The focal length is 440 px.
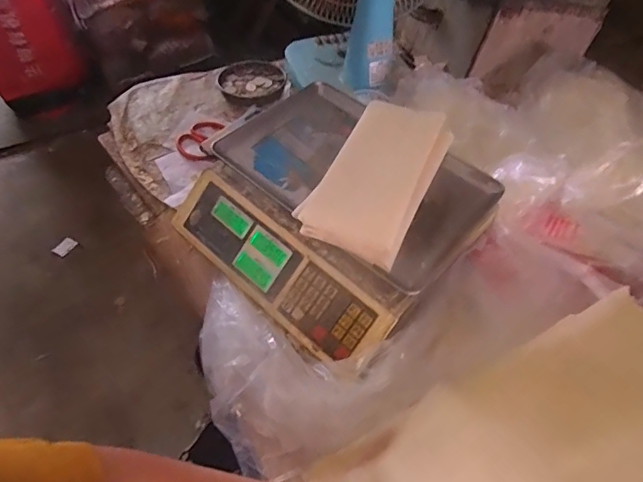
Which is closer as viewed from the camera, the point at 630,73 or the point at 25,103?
the point at 630,73

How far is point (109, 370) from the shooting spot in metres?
0.995

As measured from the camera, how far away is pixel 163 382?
958mm

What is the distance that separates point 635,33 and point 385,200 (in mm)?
998

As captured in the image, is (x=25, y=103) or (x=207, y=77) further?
(x=25, y=103)

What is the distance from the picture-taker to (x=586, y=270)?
0.643m

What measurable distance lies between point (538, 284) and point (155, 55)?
1.448 metres

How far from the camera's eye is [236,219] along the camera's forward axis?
0.592 m

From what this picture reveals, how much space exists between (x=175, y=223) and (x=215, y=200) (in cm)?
7.2

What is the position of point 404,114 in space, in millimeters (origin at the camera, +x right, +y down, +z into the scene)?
(114, -173, 611)

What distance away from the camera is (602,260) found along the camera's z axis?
0.652 metres

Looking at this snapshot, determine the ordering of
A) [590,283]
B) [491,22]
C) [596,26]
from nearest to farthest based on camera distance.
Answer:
[590,283]
[491,22]
[596,26]

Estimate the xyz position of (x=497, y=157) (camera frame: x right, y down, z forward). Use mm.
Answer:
(254, -120, 642)

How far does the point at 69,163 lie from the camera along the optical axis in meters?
1.413

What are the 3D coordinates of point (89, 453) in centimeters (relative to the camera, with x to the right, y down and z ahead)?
(-16.9, 15.4, 32.3)

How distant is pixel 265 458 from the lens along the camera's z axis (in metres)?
0.478

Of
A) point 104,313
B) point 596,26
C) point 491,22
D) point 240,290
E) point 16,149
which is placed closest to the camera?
point 240,290

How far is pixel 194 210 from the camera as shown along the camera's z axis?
2.017ft

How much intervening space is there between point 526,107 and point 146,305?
2.987ft

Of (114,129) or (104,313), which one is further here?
(104,313)

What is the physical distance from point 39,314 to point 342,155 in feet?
3.067

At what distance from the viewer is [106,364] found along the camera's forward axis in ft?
3.293

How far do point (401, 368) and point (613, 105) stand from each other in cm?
54.5
